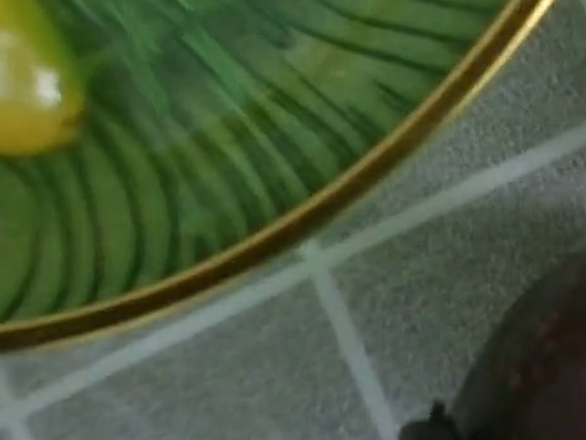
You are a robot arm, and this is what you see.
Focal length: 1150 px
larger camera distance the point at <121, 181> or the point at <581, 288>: The point at <121, 181>
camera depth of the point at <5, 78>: 15.2 centimeters
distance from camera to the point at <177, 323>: 17.3 centimeters
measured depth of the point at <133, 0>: 16.3 centimeters
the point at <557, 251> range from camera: 16.2 centimeters
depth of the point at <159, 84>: 15.7 centimeters
